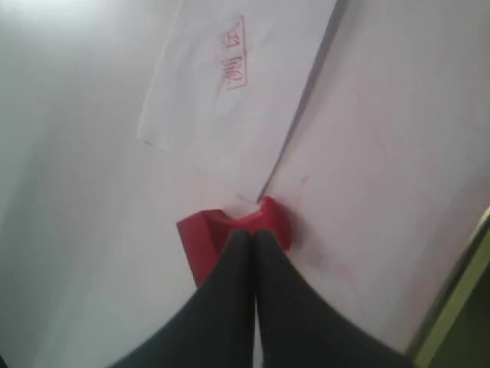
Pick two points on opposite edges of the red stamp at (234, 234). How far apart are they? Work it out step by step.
Real size ≈ 5.5 cm
Opposite edges: (185, 253), (288, 214)
Size in pixels = √((288 - 185)² + (253 - 214)²) = 110 px
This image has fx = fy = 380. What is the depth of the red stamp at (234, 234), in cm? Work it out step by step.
Distance = focal length · real size / size in pixels = 380 · 5.5 / 110 = 19.0 cm
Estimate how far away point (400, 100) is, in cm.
17.3
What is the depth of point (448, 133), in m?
0.162
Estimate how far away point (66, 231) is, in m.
0.277
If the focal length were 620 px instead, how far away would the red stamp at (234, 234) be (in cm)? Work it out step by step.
Distance = focal length · real size / size in pixels = 620 · 5.5 / 110 = 31.0 cm
